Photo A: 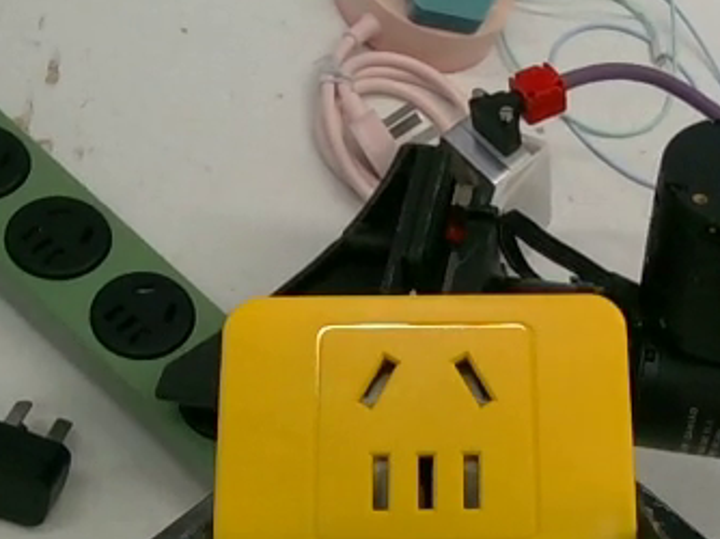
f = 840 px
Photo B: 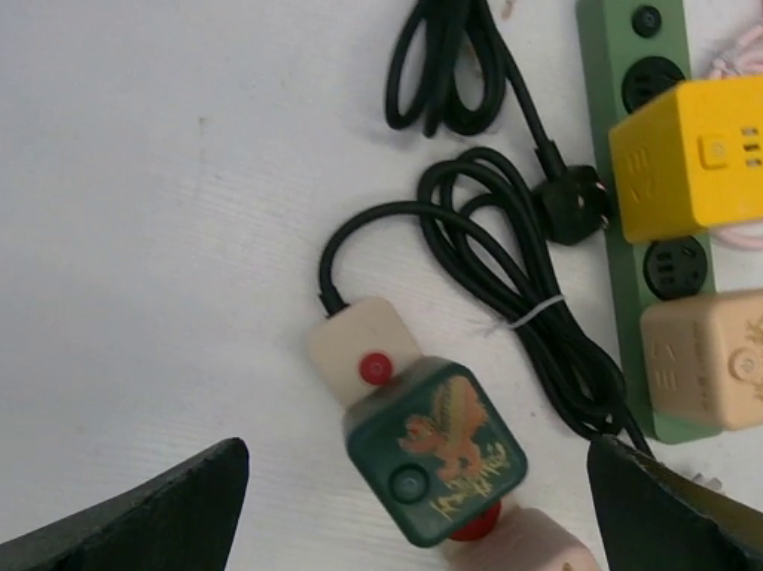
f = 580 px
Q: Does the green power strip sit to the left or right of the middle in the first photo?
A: Left
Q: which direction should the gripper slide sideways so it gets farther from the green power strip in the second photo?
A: Left
